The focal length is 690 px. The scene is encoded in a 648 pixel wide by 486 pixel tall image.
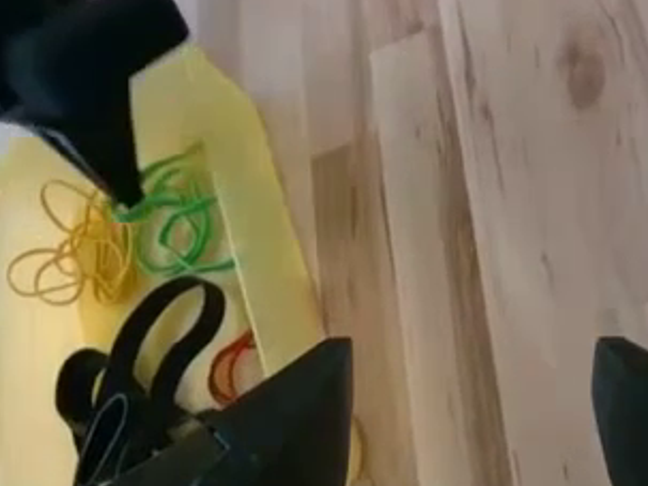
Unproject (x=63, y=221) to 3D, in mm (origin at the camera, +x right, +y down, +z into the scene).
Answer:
(-166, -14, 475)

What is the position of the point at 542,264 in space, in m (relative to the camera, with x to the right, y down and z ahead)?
(0.098, 0.010, 0.300)

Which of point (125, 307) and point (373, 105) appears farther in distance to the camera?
point (125, 307)

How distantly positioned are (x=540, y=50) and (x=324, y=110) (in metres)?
0.12

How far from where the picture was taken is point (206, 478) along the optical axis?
6.5cm

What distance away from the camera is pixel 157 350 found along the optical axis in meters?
0.42

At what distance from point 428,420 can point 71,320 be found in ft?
0.82

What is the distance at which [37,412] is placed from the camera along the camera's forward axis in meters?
0.43

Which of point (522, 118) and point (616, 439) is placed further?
point (522, 118)

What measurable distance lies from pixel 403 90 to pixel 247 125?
90 mm

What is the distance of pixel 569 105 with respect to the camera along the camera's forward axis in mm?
309

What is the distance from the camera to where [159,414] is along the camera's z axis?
1.246 ft

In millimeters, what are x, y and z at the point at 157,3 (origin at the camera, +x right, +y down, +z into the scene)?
(-57, -83, 252)

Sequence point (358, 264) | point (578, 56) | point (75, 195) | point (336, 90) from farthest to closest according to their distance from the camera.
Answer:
point (75, 195), point (336, 90), point (358, 264), point (578, 56)

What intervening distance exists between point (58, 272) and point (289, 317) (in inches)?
7.83

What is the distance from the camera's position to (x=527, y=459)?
28.4 centimetres

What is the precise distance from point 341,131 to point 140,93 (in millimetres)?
121

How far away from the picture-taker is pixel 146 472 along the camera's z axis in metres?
0.07

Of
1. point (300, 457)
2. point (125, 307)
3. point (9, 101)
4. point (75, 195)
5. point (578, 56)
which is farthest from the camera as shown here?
point (75, 195)

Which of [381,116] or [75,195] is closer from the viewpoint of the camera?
[381,116]

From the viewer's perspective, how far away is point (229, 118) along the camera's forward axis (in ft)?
1.24

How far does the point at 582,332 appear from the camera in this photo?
0.28 m

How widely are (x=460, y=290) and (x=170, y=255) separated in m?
0.19
